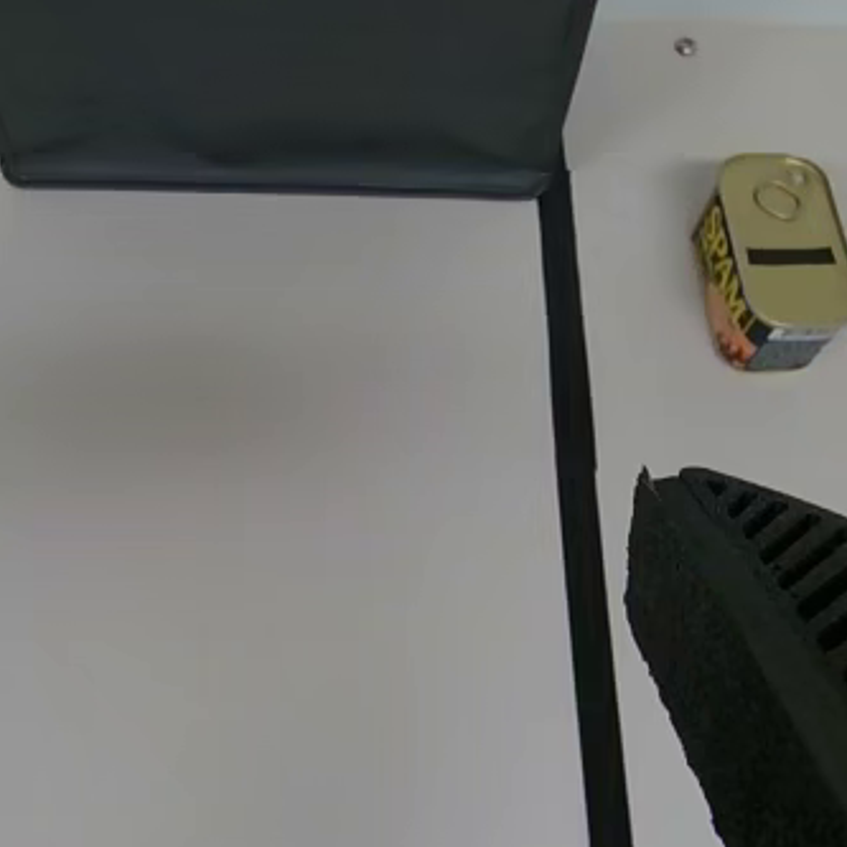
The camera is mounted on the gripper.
### Does the dark strip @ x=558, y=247 need moving right or left to be centred horizontally in the frame?
left

### Going by the photo, to move the gold tin @ x=774, y=253 to where the dark strip is, would you go right or left?
left

